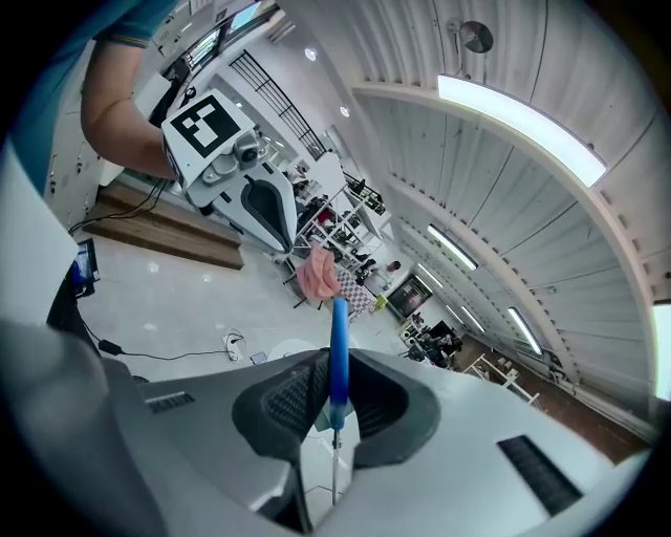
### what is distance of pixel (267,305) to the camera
308.3 centimeters.

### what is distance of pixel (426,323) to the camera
956.1 centimeters.

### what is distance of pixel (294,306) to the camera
377.9 centimeters.

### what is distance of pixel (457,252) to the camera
412.0 centimeters.

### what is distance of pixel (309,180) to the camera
1208.7 centimeters.

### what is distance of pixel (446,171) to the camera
297.3 centimeters.

